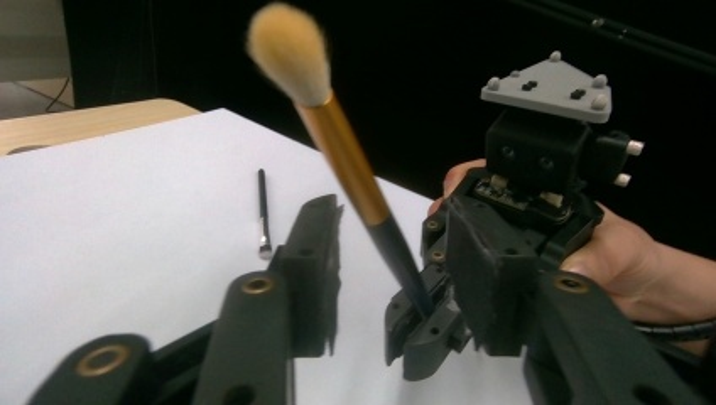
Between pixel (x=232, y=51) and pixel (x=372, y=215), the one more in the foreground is pixel (x=372, y=215).
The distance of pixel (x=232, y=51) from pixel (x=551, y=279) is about 134 cm.
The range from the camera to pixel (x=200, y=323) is 24 cm.
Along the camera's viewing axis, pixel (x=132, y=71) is 124 cm out.
